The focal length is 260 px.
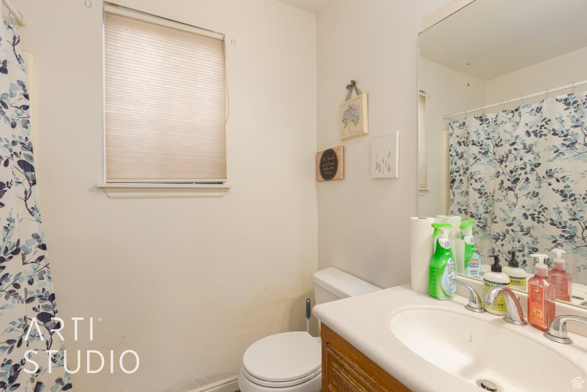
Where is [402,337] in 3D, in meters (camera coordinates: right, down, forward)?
(0.33, 0.43, 0.79)

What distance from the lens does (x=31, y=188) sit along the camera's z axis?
3.44 feet

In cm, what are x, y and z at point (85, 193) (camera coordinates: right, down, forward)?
(-99, -1, 123)

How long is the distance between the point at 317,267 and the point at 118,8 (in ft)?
6.06

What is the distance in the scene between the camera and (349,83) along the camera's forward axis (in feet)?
4.86

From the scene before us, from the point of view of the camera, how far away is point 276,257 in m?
1.68

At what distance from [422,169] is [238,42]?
1278 mm

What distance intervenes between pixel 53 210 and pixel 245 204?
0.90m

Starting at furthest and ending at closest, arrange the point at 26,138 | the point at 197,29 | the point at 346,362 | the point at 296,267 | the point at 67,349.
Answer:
1. the point at 296,267
2. the point at 197,29
3. the point at 67,349
4. the point at 26,138
5. the point at 346,362

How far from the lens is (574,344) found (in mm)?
613

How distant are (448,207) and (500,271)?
0.93 ft

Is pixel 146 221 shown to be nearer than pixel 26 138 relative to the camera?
No

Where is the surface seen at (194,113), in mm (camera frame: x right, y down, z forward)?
(-555, -463, 1450)

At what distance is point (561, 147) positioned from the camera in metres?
0.72

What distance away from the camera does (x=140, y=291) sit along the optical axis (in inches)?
52.9

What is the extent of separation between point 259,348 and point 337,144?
47.2 inches

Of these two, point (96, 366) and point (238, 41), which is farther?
point (238, 41)

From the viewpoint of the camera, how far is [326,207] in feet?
5.62

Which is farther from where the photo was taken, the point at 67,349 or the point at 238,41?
the point at 238,41

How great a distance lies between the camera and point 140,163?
4.34 ft

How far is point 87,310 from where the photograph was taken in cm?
124

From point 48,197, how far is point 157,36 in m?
0.96

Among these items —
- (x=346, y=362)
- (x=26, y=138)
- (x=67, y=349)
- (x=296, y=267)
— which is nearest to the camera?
(x=346, y=362)
